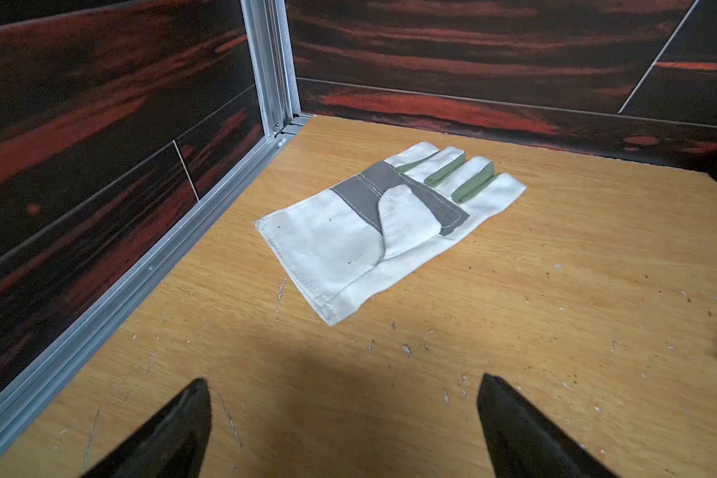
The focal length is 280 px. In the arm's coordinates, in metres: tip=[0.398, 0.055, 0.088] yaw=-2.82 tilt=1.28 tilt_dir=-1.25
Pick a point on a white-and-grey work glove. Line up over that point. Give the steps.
White-and-grey work glove: pixel (386, 222)
Spot straight below the gripper: (338, 447)
Error right in the picture ≈ 0.045 m
Error up in the picture ≈ 0.156 m
Picture right, in the arm's axes = (cos(yaw), sin(yaw)) = (cos(-2.82), sin(-2.82)) = (-0.949, -0.316)
Picture up, in the arm's axes = (-sin(yaw), cos(yaw)) = (0.316, -0.949)
Move = error right × picture right + error up × picture up = 0.045 × (-0.949, -0.316) + 0.156 × (0.316, -0.949) = (0.007, -0.162) m
Target = tip + move = (0.398, 0.055) + (0.007, -0.162) = (0.405, -0.107) m
Length of the move = √(0.007² + (-0.162)²) = 0.162 m
Lined up to begin with (within 0.02 m)? 0.162 ≥ 0.02, so no
